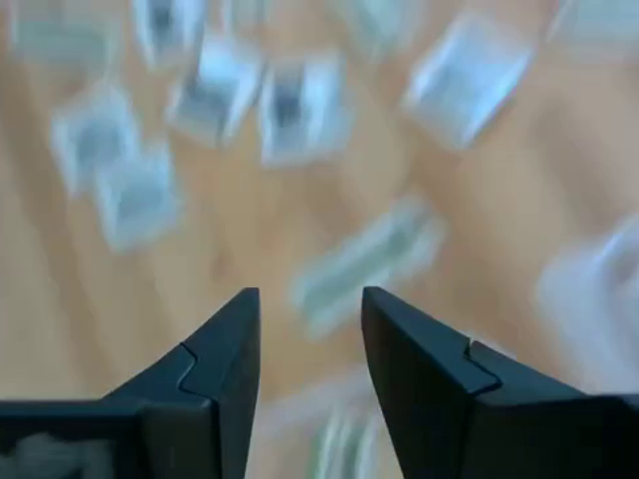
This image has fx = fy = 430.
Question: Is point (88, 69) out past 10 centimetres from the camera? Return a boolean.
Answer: True

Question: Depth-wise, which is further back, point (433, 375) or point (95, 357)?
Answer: Between point (433, 375) and point (95, 357), the object deeper in the scene is point (95, 357).

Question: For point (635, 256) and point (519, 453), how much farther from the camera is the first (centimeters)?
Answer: The depth gap between point (519, 453) and the farther point (635, 256) is 19.7 centimetres.

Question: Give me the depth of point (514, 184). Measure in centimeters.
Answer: In camera coordinates, point (514, 184) has a depth of 26.2 centimetres.

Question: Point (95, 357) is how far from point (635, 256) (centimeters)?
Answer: Between point (635, 256) and point (95, 357), the distance is 32.0 centimetres.

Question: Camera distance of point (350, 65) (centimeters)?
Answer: The distance from the camera to point (350, 65) is 28.0 centimetres.

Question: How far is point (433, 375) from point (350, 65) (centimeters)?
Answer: As the crow flies, point (433, 375) to point (350, 65) is 24.7 centimetres.

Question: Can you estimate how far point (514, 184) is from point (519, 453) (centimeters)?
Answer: The actual distance between point (519, 453) and point (514, 184) is close to 23.4 centimetres.

